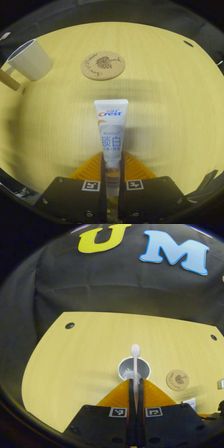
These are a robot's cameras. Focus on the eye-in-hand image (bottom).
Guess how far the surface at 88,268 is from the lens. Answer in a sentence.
The surface at 88,268 is at a depth of 481 mm.

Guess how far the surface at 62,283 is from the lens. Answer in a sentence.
The surface at 62,283 is at a depth of 575 mm.

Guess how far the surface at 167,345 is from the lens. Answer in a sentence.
The surface at 167,345 is at a depth of 416 mm.

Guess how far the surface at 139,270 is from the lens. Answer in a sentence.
The surface at 139,270 is at a depth of 429 mm.

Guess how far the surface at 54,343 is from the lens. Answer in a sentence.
The surface at 54,343 is at a depth of 471 mm.

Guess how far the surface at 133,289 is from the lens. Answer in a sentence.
The surface at 133,289 is at a depth of 520 mm.

